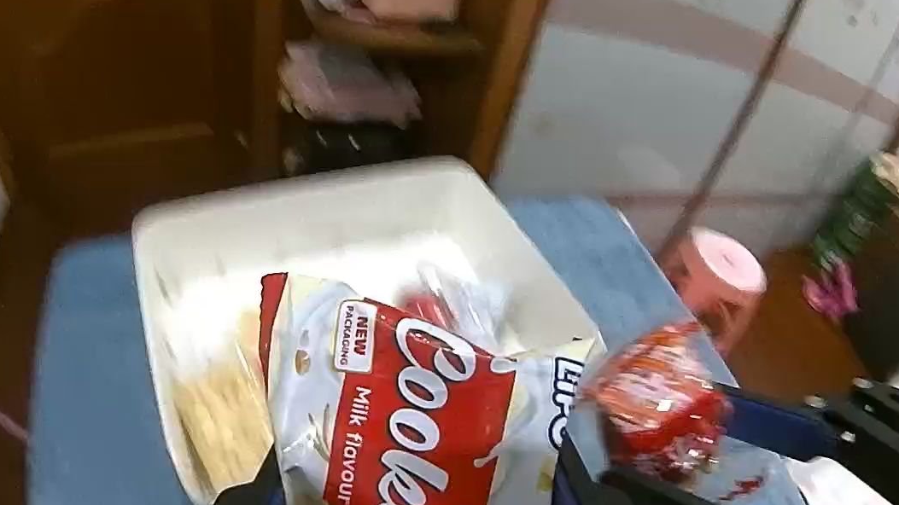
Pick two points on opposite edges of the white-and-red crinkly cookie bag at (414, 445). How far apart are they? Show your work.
Real span ≈ 5.9 cm
Edge pixels: (270, 417), (553, 473)
Span in the image = √((553 − 270)² + (473 − 417)²) = 288 px
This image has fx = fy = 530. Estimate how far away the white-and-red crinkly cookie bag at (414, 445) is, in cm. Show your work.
Distance = focal length × real span / span in the image = 530 × 5.9 / 288 = 10.9 cm
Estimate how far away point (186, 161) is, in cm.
151.2
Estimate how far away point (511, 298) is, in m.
0.48
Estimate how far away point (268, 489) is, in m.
0.09
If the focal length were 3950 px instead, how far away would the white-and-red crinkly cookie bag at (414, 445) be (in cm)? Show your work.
Distance = focal length × real span / span in the image = 3950 × 5.9 / 288 = 80.9 cm
